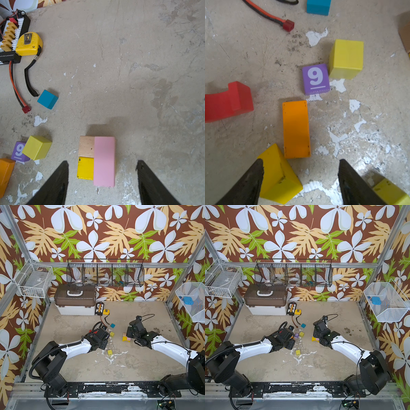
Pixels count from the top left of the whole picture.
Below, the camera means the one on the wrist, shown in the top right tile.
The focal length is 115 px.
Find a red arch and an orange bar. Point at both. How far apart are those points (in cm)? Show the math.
Red arch: pixel (217, 102), depth ≈ 13.7 cm
Orange bar: pixel (296, 129), depth ≈ 12.7 cm
Difference in the image plane ≈ 9.8 cm
Depth difference = 13.7 - 12.7 = 1.0 cm
Total distance = √(difference in the image plane² + depth difference²) = √(9.8² + 1.0²) = 9.9 cm
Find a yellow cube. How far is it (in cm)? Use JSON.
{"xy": [347, 58], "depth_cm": 11.8}
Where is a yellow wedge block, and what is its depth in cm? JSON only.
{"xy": [277, 174], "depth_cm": 11.1}
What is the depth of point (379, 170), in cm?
13.0
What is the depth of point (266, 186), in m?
0.110
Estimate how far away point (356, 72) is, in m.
0.124
